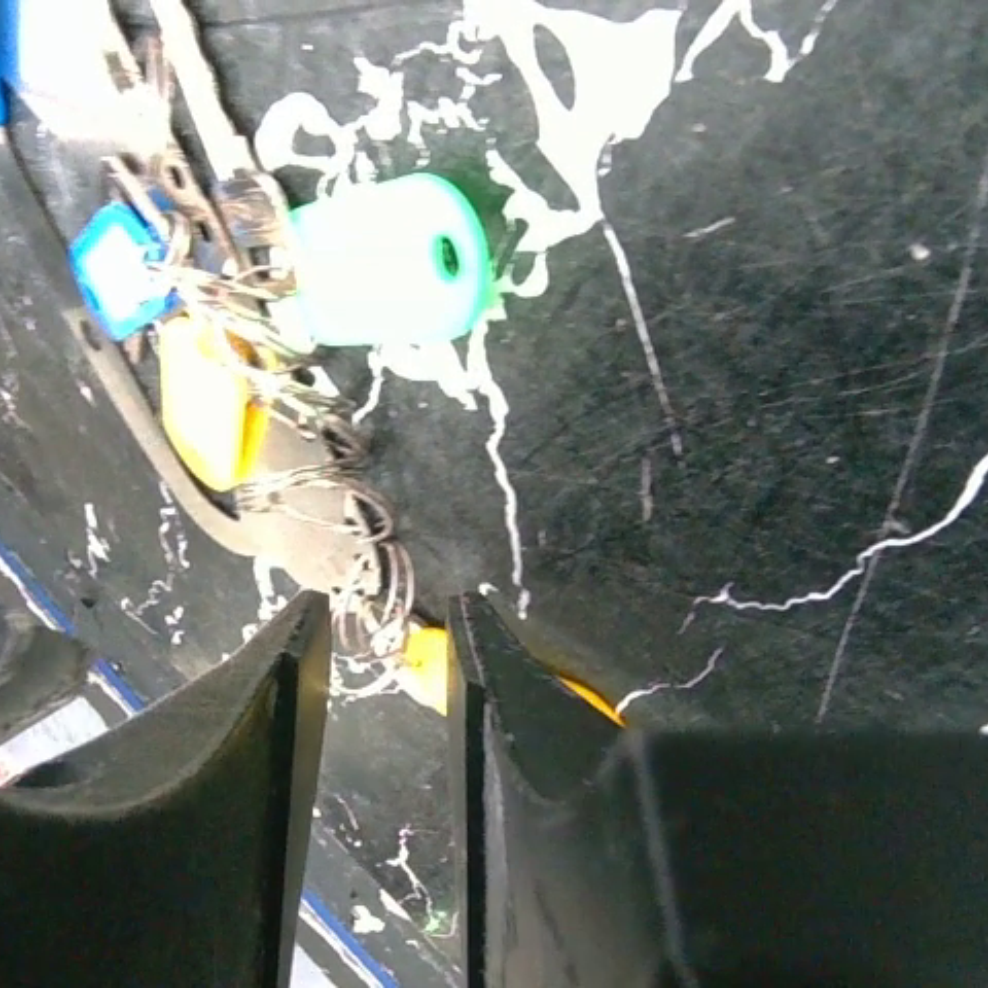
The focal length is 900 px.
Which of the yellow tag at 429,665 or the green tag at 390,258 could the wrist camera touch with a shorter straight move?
The green tag.
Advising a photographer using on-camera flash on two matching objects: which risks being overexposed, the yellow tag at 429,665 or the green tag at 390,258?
The green tag.
